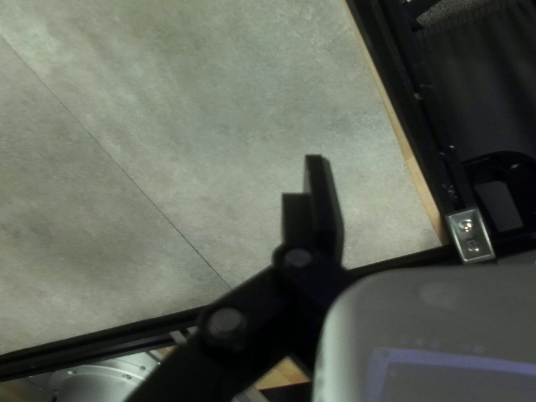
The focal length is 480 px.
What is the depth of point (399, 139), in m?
0.27
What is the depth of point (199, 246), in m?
0.34
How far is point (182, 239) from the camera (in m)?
0.34
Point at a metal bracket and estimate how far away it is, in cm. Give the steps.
Position in the image: (470, 234)
Opposite edges: (454, 242), (486, 231)
Span in pixels = sqrt((486 - 454)**2 + (242 - 231)**2) = 34 px
Physical span ~ 2.0 cm
Distance from the camera = focal length * physical span / span in pixels = 480 * 2.0 / 34 = 28.2 cm
